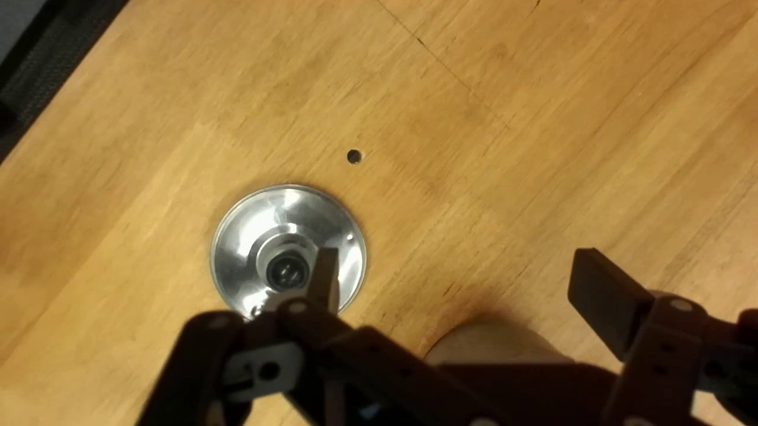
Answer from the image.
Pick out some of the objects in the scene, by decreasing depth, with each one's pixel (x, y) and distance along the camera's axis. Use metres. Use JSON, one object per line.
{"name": "beige round object", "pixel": [487, 341], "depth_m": 0.276}
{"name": "silver metal lid", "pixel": [267, 244], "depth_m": 0.260}

